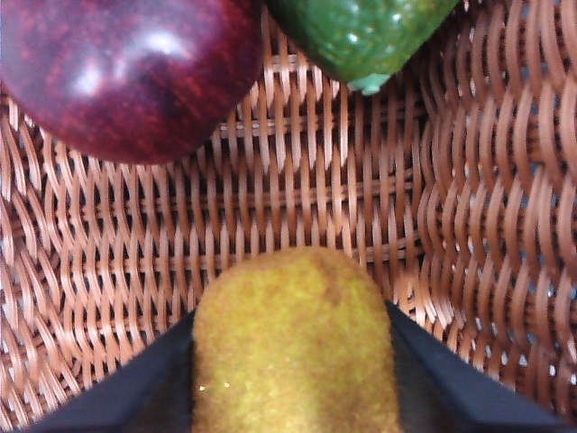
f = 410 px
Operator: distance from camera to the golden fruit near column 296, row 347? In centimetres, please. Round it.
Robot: approx. 9 centimetres
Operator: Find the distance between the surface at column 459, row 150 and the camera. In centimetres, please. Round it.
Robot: approx. 11 centimetres
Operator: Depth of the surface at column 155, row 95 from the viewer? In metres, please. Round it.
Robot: approx. 0.09 metres
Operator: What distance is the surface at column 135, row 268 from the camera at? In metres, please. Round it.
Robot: approx. 0.15 metres
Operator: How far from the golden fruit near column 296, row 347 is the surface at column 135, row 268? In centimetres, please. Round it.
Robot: approx. 9 centimetres
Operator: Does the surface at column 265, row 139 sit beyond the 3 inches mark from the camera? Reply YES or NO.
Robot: YES
